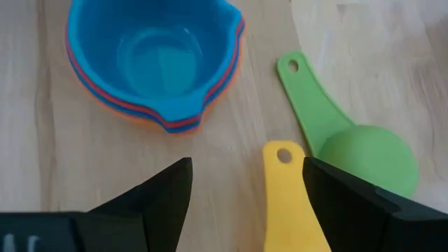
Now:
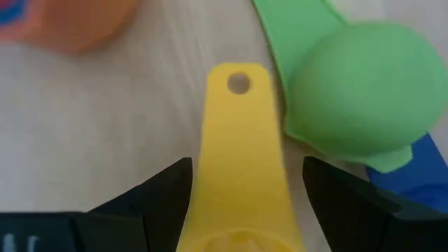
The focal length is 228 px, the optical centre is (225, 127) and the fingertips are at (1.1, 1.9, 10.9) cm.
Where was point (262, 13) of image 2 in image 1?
[296, 110]
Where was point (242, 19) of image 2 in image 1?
[283, 113]
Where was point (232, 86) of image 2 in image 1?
[280, 157]
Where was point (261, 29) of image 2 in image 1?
[295, 120]
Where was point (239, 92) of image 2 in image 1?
[285, 161]
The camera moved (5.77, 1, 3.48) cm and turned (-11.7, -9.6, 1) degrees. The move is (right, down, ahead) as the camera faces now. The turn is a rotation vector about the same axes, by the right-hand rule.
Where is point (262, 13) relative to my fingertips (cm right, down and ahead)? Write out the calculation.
Match in image 1: (296, 110)
Lens distortion: small
With the camera's turn undone = (296, 110) rotated by (11.7, 9.6, -1) degrees = (344, 57)
Parallax in x = 344 - 262 = 82 px
Pixels from centre = 344 - 225 = 119 px
Depth = (focal length × move right - pixels from centre × move ahead) / parallax = (228 × 5.77 - 119 × 3.48) / 82 = (1315.56 - 414.12) / 82 = 901.44 / 82 = 11.0 cm
Right of the camera = (x - centre x) × depth / focal length = (262 - 225) × 11.0 / 228 = 1.8 cm
Down from the camera = (y - centre y) × depth / focal length = (13 - 127) × 11.0 / 228 = -5.5 cm
Offset = (right, down, depth) - fingertips = (1.8, -5.5, 11.0) - (1.1, 1.9, 10.9) = (0.7, -7.4, 0.1) cm
Between the fingers? no
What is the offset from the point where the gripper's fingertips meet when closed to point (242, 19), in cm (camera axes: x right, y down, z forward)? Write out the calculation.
Match in image 1: (283, 113)
Lens distortion: small
With the camera's turn undone = (283, 113) rotated by (11.7, 9.6, -1) degrees = (328, 61)
Parallax in x = 328 - 242 = 86 px
Pixels from centre = 328 - 225 = 103 px
Depth = (focal length × move right - pixels from centre × move ahead) / parallax = (228 × 5.77 - 103 × 3.48) / 86 = (1315.56 - 358.44) / 86 = 957.12 / 86 = 11.1 cm
Right of the camera = (x - centre x) × depth / focal length = (242 - 225) × 11.1 / 228 = 0.8 cm
Down from the camera = (y - centre y) × depth / focal length = (19 - 127) × 11.1 / 228 = -5.3 cm
Offset = (right, down, depth) - fingertips = (0.8, -5.3, 11.1) - (1.1, 1.9, 10.9) = (-0.3, -7.2, 0.2) cm
Between the fingers? no
